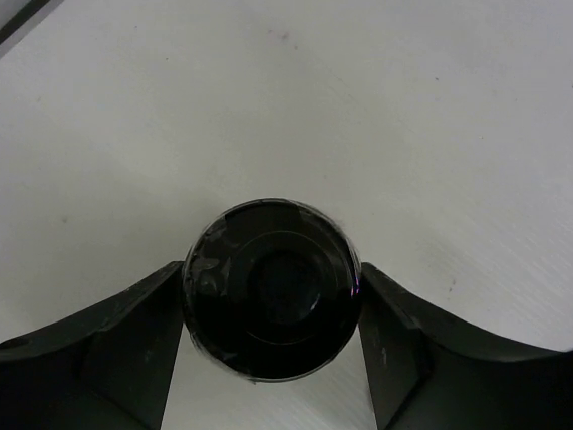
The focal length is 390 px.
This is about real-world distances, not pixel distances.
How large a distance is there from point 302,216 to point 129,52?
0.19m

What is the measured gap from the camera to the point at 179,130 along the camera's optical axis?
241 millimetres

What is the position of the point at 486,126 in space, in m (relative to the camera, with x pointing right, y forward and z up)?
(0.129, 0.254, 0.057)

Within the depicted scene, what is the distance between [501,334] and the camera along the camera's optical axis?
227 mm

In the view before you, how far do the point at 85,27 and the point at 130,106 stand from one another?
6.4cm

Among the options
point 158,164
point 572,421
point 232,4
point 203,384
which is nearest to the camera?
point 572,421

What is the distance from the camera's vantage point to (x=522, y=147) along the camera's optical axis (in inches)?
9.93

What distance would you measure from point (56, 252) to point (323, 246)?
176 millimetres

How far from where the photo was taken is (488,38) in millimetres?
267

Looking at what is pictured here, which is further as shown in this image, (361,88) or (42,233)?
(361,88)

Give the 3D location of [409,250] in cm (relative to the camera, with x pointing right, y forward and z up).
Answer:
(7.4, 23.4, -2.1)

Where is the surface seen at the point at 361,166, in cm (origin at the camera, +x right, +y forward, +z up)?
(4.6, 24.3, 3.0)

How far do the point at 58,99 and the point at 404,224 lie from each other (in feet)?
0.74

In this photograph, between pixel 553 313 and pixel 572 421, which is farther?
pixel 553 313

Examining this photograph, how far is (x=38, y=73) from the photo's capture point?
24.4 cm

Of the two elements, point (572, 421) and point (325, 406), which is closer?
point (572, 421)

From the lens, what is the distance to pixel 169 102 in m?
0.24

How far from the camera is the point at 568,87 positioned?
0.863ft

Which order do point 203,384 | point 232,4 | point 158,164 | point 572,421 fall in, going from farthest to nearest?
1. point 232,4
2. point 158,164
3. point 203,384
4. point 572,421

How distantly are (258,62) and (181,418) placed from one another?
0.712ft

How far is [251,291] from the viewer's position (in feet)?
0.39

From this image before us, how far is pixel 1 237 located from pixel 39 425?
0.21 meters

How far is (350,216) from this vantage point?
0.775ft
